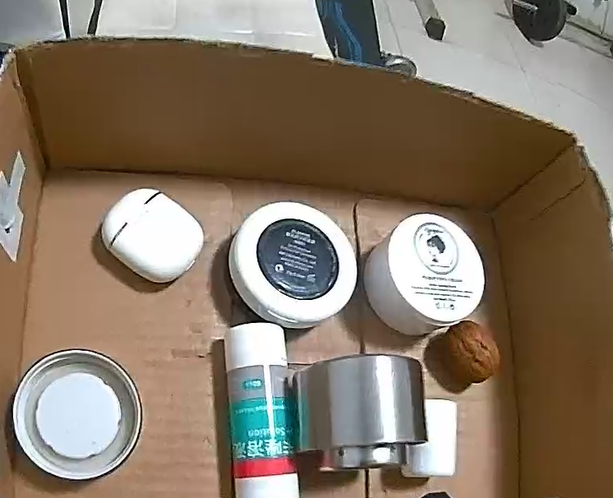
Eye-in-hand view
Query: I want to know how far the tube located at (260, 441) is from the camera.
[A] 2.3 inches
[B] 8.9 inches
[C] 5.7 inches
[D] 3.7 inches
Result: B
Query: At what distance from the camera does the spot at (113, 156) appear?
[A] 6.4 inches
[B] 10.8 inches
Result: B
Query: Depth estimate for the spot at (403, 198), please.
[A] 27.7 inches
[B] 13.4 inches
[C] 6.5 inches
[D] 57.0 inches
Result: B
